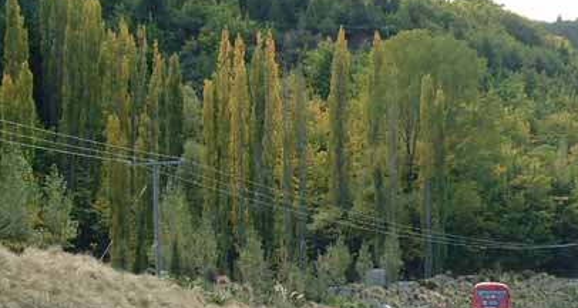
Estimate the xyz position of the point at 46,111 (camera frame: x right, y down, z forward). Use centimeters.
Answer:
(-1574, -272, 6497)

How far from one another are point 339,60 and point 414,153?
9.74m

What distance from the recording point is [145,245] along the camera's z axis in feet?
170

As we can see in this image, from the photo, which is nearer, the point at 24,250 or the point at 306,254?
the point at 24,250

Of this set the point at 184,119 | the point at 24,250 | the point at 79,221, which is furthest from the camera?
the point at 184,119

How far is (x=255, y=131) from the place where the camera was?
59.2m

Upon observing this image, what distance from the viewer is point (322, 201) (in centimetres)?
6774

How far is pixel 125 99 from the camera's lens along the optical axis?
5524 centimetres

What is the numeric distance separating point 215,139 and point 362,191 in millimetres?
14332

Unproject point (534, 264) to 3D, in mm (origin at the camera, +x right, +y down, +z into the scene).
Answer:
(19831, 8909, 78802)

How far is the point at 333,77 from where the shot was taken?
65.2 m

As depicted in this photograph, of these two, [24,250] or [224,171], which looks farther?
[224,171]

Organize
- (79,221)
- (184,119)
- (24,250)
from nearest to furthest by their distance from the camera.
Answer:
(24,250), (79,221), (184,119)

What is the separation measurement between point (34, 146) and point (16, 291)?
3358 cm

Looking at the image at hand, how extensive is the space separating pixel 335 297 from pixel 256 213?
10.4m

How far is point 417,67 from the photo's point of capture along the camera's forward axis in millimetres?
70303

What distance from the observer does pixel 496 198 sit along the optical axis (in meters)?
77.8

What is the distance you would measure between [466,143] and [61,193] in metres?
30.2

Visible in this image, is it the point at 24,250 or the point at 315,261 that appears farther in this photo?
the point at 315,261

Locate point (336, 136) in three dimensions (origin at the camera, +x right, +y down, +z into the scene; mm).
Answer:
(3178, -1183, 65571)

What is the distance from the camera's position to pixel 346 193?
2605 inches

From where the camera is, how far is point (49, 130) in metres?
59.5

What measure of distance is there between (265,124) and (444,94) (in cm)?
1584
